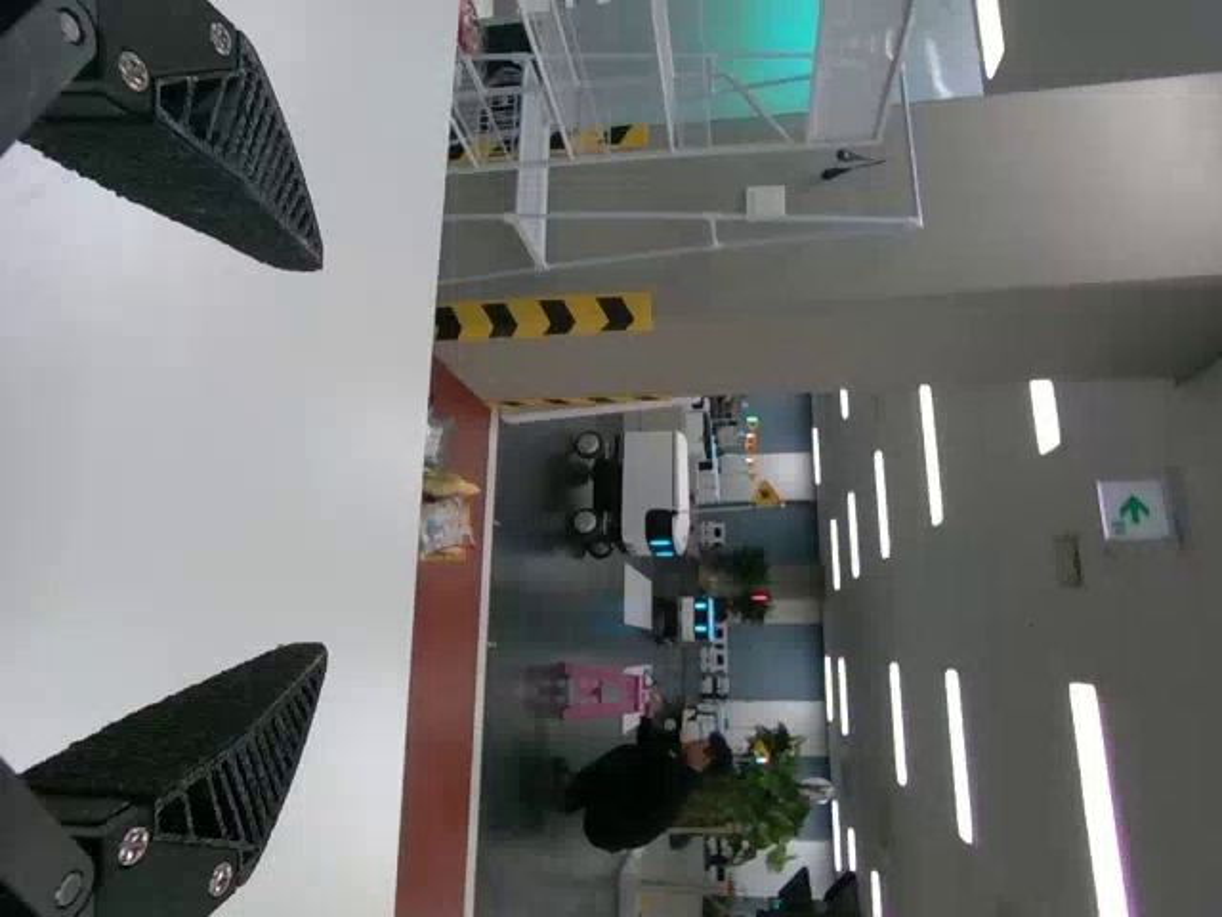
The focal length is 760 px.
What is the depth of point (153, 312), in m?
0.34
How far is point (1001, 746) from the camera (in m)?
4.97
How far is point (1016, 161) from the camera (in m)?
2.25
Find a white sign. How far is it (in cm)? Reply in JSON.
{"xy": [1135, 507], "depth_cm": 283.2}
